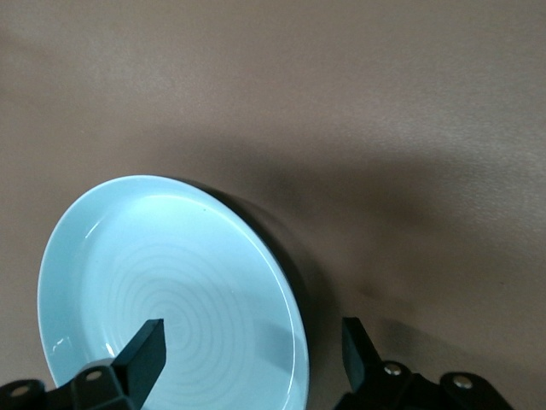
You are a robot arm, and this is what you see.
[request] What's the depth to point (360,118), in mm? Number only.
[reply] 150
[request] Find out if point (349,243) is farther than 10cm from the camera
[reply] Yes
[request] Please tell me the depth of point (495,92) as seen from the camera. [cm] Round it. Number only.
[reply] 13
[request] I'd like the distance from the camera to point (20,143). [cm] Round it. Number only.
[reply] 23
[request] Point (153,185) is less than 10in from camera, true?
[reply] Yes
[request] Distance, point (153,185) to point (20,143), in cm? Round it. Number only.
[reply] 13
